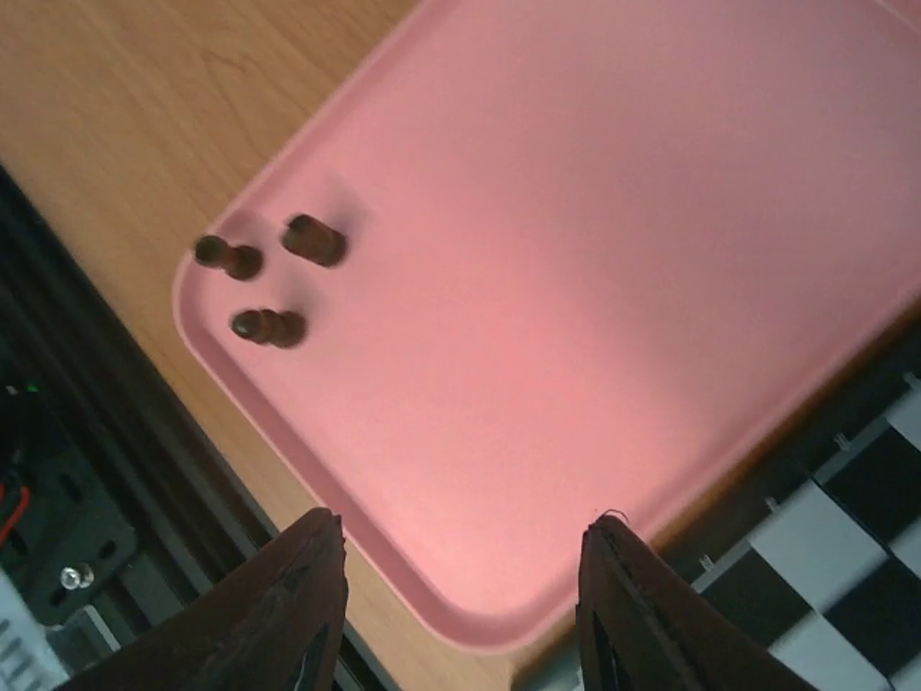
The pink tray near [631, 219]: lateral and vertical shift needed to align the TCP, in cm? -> right 6.5cm and up 1.8cm
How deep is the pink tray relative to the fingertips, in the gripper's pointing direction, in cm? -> 15.9cm
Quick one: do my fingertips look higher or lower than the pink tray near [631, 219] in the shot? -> lower
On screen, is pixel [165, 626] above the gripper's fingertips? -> no
